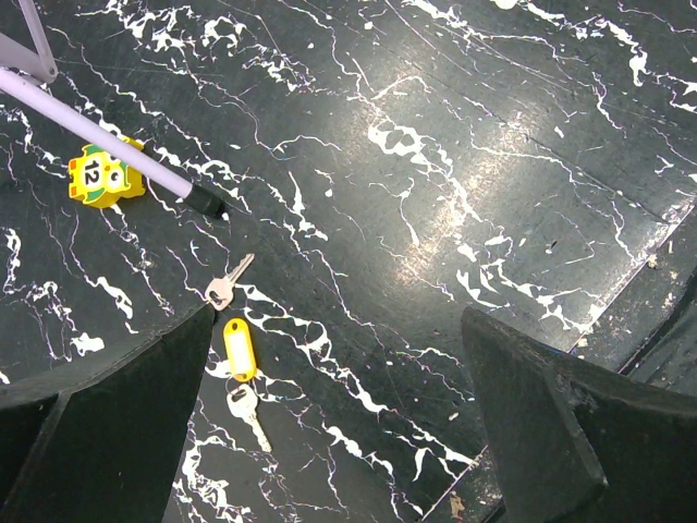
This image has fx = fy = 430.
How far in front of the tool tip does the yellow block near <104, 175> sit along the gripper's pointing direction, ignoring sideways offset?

21.7 cm

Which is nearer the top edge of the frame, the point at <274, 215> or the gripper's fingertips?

the point at <274, 215>

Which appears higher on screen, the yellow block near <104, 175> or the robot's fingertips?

the yellow block near <104, 175>

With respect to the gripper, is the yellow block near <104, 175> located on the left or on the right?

left

